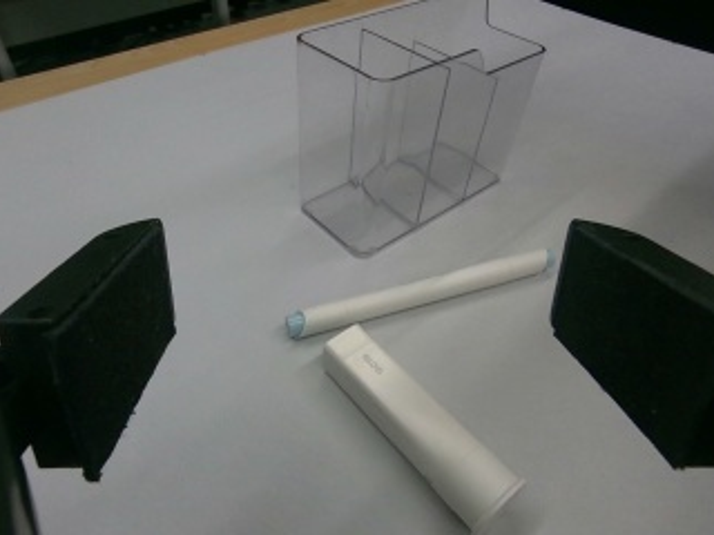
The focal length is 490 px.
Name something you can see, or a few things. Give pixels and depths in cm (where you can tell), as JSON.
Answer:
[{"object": "clear three-compartment holder", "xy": [420, 123]}, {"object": "white pen", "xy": [420, 293], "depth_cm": 24.2}, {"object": "stubby white tube", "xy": [425, 429], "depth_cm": 18.0}]

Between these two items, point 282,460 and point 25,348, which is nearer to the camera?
point 25,348

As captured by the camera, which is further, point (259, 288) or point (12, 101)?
point (12, 101)

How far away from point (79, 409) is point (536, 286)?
0.784 feet

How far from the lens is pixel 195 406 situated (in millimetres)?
201

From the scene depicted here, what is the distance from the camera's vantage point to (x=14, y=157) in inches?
12.43

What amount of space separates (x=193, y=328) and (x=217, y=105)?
219 millimetres

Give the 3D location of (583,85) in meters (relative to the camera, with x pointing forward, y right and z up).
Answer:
(0.436, 0.198, 0.160)

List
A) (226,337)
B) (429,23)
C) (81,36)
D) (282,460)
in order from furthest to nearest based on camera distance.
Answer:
(81,36), (429,23), (226,337), (282,460)

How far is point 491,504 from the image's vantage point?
0.532 ft

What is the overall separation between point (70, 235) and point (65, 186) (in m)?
0.050

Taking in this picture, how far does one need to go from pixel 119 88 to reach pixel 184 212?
0.595ft

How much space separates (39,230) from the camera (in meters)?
0.269

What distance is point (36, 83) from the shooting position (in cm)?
42.7

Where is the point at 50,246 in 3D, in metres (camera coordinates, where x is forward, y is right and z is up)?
(0.260, -0.172, 0.012)

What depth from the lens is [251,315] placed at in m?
0.238

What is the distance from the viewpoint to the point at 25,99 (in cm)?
40.6

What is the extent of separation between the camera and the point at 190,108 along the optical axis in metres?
0.374
